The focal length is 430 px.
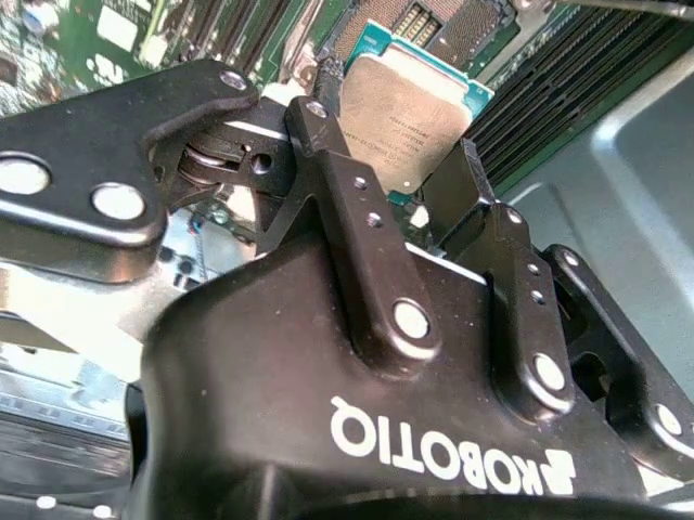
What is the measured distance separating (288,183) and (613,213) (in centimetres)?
13.4

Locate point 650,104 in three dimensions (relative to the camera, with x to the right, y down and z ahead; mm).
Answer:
(127, -65, 178)

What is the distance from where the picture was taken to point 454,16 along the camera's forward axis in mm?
159

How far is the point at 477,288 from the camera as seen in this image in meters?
0.086

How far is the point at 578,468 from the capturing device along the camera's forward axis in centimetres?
6.5

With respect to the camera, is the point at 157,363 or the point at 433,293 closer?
the point at 157,363

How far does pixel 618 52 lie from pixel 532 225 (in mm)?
76

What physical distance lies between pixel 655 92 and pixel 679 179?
47 mm

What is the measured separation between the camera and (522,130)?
193mm

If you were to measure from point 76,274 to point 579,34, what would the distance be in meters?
0.186

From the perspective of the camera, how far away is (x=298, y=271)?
0.219 feet

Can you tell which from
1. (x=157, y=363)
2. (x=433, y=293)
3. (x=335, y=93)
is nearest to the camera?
(x=157, y=363)

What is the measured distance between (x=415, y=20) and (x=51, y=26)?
14.2 centimetres

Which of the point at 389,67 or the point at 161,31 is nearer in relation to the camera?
the point at 389,67

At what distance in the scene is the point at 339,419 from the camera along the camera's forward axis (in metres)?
0.052

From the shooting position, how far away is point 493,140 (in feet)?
0.647

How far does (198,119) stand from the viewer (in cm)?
8.4

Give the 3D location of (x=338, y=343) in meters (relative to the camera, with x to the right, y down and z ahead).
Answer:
(-0.001, 0.012, 0.060)

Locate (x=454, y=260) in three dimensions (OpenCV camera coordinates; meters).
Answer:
(0.029, 0.000, 0.117)

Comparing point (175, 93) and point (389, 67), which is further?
point (389, 67)

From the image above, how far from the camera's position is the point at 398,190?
15.1 centimetres

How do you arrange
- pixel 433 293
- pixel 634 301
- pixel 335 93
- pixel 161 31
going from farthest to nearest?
pixel 161 31 > pixel 634 301 > pixel 335 93 > pixel 433 293

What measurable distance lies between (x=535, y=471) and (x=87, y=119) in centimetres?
8.5
